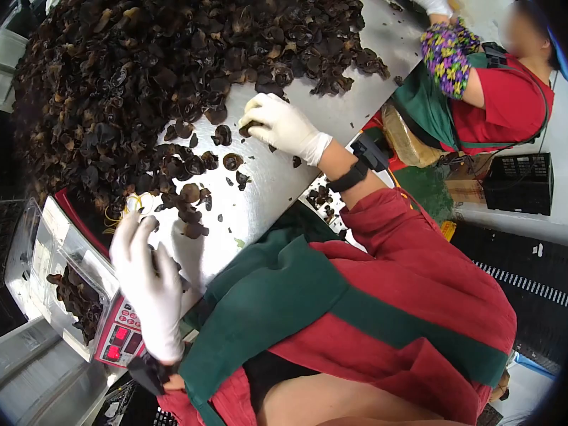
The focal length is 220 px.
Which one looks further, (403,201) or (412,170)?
(412,170)

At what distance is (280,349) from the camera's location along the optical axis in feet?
0.548

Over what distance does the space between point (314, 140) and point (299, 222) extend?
0.512 ft

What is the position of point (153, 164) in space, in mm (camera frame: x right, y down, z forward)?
(-229, -86, 329)

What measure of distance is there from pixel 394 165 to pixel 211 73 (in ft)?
2.856

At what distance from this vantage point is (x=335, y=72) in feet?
1.207

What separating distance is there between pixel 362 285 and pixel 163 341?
9.46 inches

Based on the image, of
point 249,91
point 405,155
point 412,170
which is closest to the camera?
point 249,91

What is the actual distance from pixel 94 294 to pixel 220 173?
11.30 inches

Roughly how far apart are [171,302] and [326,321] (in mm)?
174

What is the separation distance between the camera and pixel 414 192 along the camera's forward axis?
1452 mm

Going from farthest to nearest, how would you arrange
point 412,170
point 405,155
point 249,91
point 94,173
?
point 412,170
point 405,155
point 249,91
point 94,173

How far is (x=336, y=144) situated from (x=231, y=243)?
0.802ft

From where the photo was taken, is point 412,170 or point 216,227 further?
point 412,170

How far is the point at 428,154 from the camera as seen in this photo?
694 millimetres

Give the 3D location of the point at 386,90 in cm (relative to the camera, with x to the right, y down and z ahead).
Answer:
(24.9, -28.4, 41.5)

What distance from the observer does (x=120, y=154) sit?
290 mm

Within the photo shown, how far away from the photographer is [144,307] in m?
0.197

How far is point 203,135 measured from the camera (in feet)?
1.146

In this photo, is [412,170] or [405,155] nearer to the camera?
[405,155]

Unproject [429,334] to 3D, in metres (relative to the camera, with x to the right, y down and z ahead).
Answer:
(0.120, 0.097, 0.127)

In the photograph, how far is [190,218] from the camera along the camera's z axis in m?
0.349

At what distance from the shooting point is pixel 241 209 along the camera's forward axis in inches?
14.74
